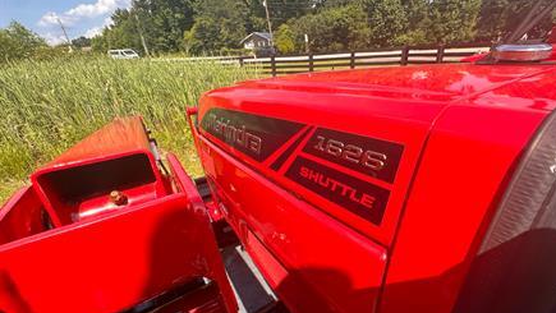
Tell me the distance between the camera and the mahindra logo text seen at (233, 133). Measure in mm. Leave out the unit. 956
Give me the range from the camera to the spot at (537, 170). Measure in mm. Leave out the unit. 384
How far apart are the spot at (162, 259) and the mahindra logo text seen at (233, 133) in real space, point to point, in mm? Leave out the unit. 384
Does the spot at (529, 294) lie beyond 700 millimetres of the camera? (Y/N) N.
